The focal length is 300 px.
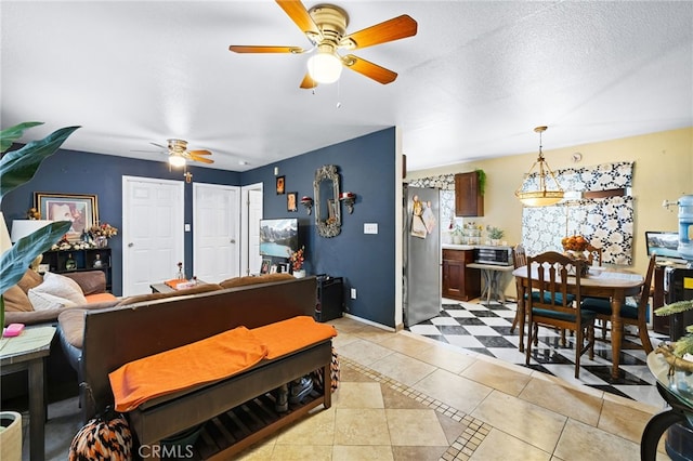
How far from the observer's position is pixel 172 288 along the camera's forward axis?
3.57 meters

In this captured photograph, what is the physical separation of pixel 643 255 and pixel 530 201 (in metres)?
1.70

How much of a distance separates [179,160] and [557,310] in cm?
454

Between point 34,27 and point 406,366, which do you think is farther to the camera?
point 406,366

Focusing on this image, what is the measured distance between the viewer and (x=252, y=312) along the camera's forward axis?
6.37 feet

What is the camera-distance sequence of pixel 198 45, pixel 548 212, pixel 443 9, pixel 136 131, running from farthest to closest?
pixel 548 212 → pixel 136 131 → pixel 198 45 → pixel 443 9

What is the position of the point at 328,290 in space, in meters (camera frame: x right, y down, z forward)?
(-0.23, 0.78, 3.85)

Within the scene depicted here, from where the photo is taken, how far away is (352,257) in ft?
12.9

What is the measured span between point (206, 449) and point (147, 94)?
8.88 feet

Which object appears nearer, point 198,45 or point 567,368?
point 198,45

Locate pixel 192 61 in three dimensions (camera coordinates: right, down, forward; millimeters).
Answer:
(-1060, -1164, 2047)

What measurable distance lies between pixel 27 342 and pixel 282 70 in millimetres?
2180

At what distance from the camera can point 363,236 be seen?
3.79 meters

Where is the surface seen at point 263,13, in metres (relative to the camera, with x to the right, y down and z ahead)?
(-0.44, -1.16, 1.59)

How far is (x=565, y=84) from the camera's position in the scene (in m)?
2.37

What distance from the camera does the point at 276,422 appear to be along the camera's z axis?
173 centimetres

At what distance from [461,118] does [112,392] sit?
3511mm

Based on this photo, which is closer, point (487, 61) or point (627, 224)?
point (487, 61)

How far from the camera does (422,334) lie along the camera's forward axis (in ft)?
11.0

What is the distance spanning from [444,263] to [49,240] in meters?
4.83

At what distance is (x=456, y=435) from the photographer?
5.74ft

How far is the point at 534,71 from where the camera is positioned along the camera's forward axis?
218cm

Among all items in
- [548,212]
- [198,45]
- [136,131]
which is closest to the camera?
[198,45]
